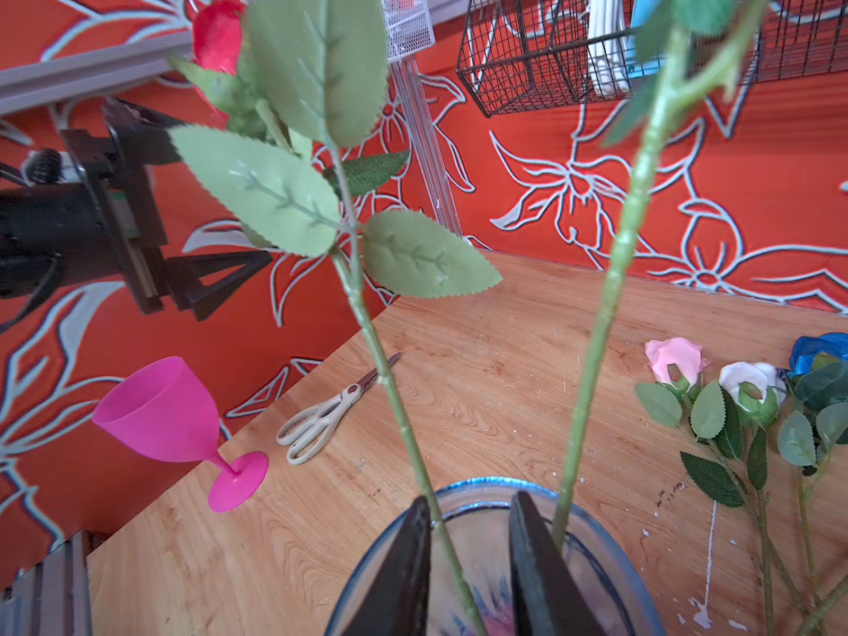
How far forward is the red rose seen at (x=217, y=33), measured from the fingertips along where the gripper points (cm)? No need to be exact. 15
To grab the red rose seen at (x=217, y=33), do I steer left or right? left
